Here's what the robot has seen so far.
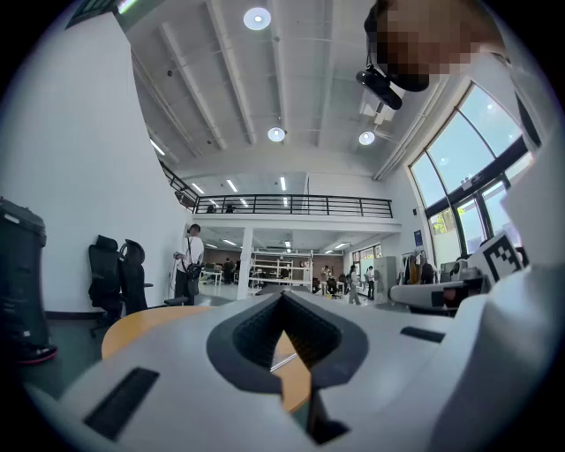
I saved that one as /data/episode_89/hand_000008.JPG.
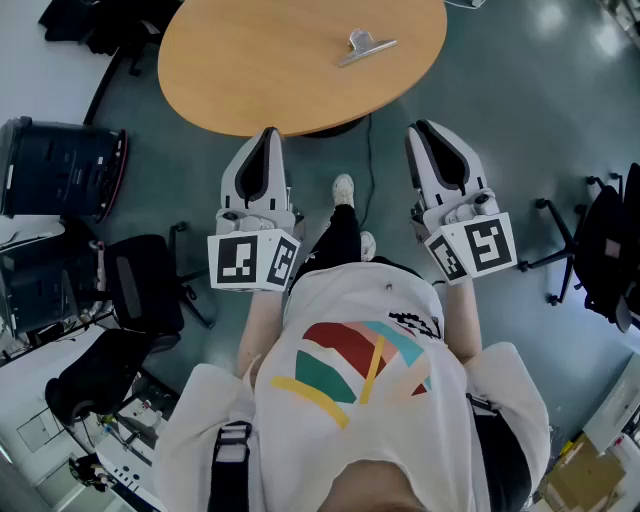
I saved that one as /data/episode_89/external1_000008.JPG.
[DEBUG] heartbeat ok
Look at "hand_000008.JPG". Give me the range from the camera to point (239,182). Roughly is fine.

Roughly 6.5 m.

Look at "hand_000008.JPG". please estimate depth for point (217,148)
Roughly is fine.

5.3 m, roughly.

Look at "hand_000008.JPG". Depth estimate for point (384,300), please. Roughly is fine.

Close to 4.0 m.

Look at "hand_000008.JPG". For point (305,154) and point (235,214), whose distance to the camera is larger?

I'd go with point (305,154).

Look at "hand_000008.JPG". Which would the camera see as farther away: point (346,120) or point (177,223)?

My answer is point (346,120).

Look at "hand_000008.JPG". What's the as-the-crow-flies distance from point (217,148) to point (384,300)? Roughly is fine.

That's roughly 9.6 m.

